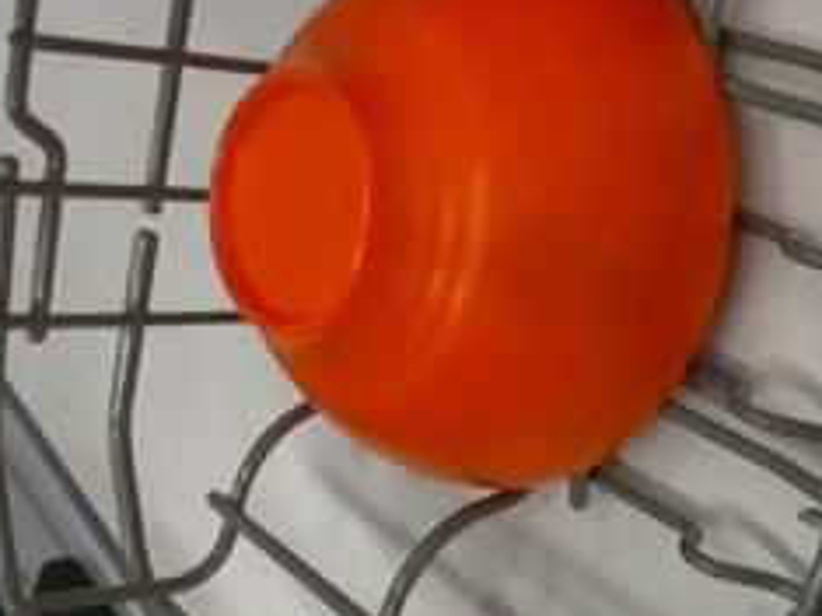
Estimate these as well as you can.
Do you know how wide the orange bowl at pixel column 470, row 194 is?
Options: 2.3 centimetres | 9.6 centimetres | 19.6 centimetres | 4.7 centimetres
9.6 centimetres
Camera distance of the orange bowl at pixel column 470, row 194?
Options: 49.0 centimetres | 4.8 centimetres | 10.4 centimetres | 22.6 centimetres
22.6 centimetres
